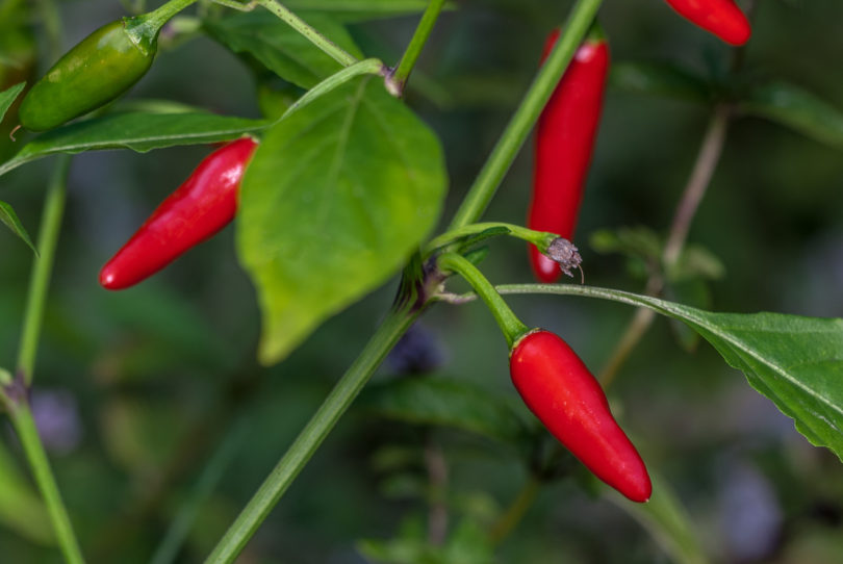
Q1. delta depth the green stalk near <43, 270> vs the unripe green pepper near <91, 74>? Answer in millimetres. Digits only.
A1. 39

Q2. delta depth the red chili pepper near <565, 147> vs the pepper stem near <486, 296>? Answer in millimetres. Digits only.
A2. 54

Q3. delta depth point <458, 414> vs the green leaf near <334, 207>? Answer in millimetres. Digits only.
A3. 119

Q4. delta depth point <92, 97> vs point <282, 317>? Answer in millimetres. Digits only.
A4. 36

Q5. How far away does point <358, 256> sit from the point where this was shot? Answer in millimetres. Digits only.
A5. 190

